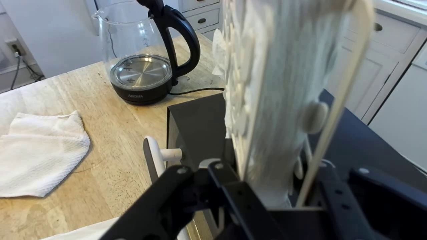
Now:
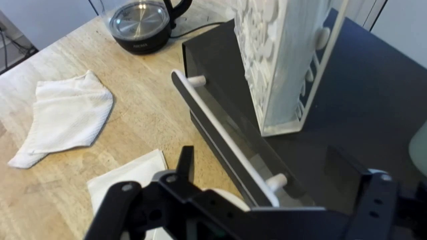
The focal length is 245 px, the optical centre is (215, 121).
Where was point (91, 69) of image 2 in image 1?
[79, 110]
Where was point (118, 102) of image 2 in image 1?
[94, 151]
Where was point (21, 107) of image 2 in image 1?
out of view
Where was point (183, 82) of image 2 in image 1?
[153, 153]
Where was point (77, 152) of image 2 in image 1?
[26, 202]
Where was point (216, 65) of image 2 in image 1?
[198, 140]
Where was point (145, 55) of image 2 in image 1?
[139, 106]
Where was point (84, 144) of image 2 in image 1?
[37, 194]
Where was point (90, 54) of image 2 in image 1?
[83, 95]
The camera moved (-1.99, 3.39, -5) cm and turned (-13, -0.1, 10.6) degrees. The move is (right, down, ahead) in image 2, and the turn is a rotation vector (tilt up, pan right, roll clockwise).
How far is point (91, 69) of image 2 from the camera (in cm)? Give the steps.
Same point in image 1: (79, 110)
Lens distortion: small
Without the rotation = (79, 110) rotated by (13, 0.1, -10.6) degrees = (71, 79)
Parallax in x = 71 - 91 = -20 px
Pixels from centre = 71 - 215 = -144 px
Depth = (focal length * move right - pixels from centre * move ahead) / parallax = (245 * (-1.99) - (-144) * (-5)) / (-20) = (-487.55 - 720) / (-20) = -1207.55 / (-20) = 60.4 cm
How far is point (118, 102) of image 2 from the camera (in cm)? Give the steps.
Same point in image 1: (94, 151)
Lens distortion: small
Without the rotation = (94, 151) rotated by (13, 0.1, -10.6) degrees = (98, 117)
Parallax in x = 98 - 118 = -20 px
Pixels from centre = 98 - 215 = -117 px
Depth = (focal length * move right - pixels from centre * move ahead) / parallax = (245 * (-1.99) - (-117) * (-5)) / (-20) = (-487.55 - 585) / (-20) = -1072.55 / (-20) = 53.6 cm
